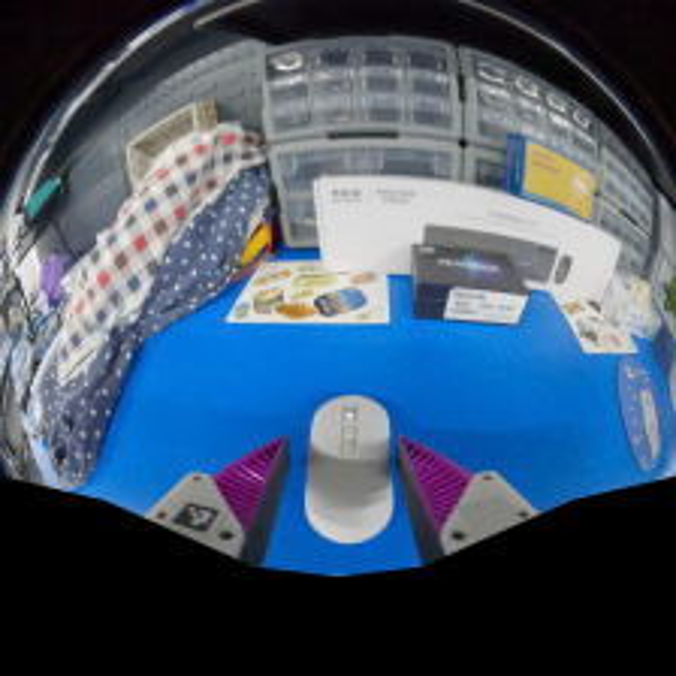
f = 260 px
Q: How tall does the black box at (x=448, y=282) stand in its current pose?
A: I'd say 0.05 metres.
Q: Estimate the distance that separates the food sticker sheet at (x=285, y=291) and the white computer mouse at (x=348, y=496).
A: ~0.28 metres
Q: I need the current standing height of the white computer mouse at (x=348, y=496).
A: I'd say 0.03 metres.
